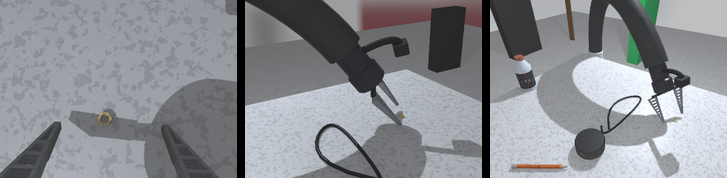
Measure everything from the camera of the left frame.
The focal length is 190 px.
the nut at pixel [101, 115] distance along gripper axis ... 1 centimetre
